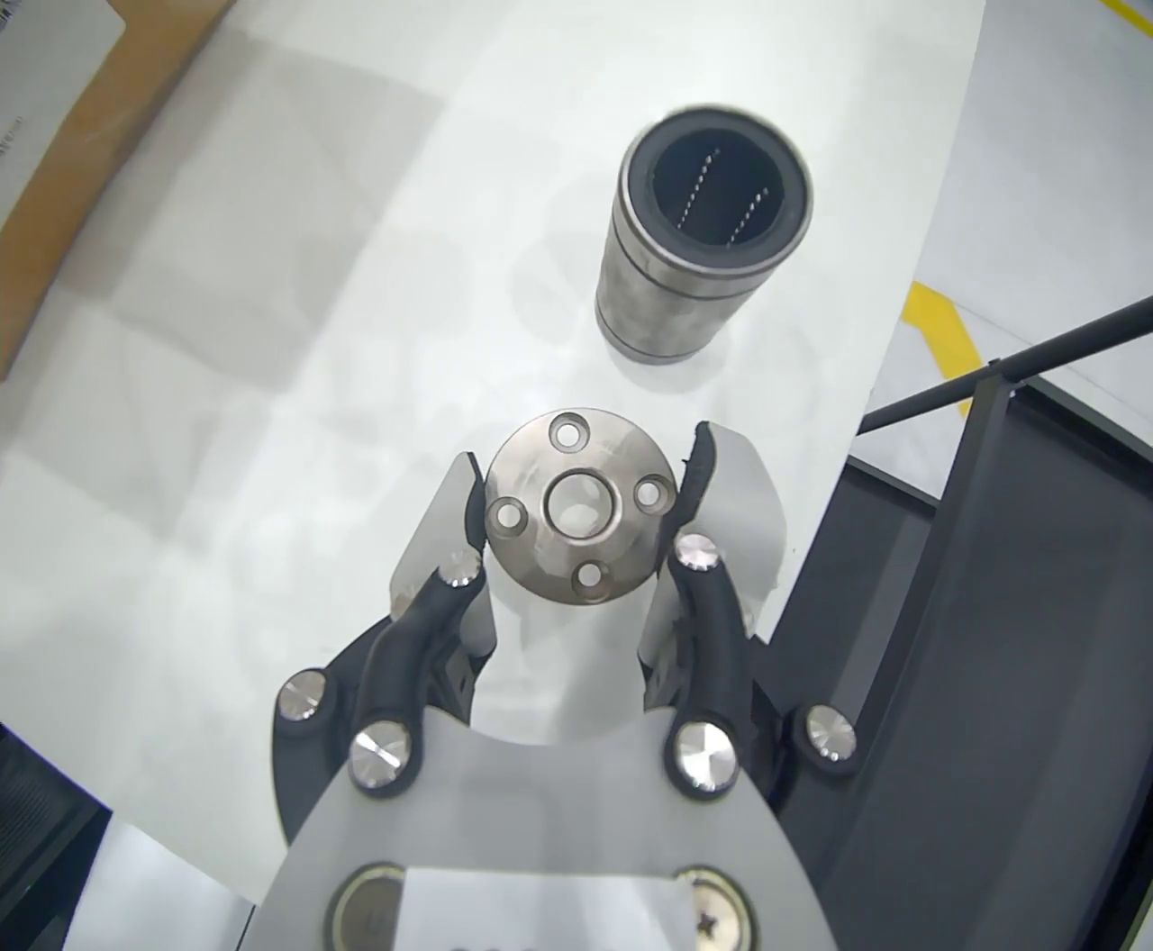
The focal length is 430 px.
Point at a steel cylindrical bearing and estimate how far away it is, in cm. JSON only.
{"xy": [703, 271], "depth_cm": 10.8}
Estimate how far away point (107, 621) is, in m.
0.17
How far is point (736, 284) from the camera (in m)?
0.11
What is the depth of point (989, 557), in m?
0.37
